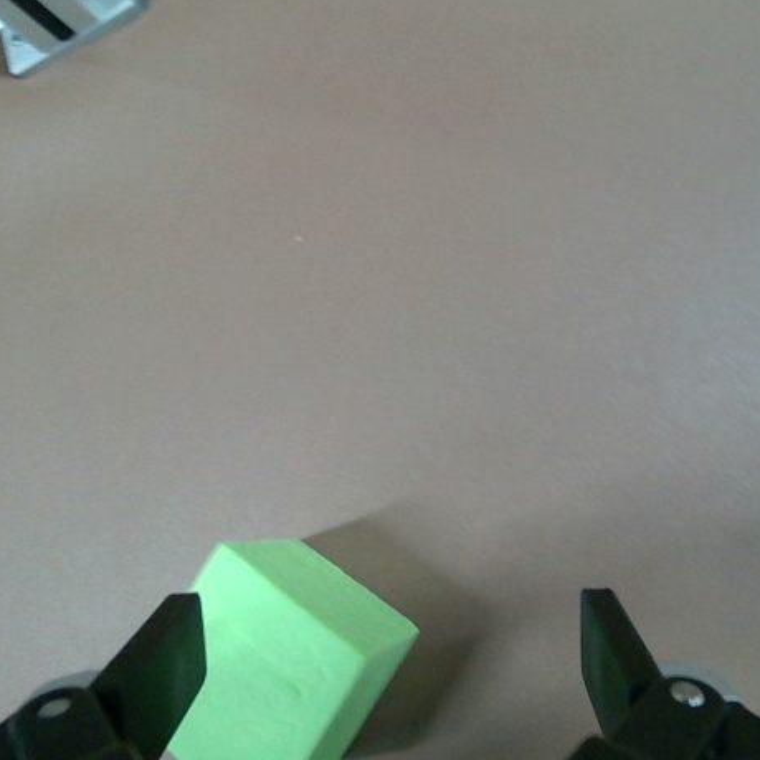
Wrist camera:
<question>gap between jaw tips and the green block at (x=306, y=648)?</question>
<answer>Estimated at 46 millimetres.</answer>
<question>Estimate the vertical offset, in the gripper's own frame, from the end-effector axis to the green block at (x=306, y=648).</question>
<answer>Move 27 millimetres down.</answer>
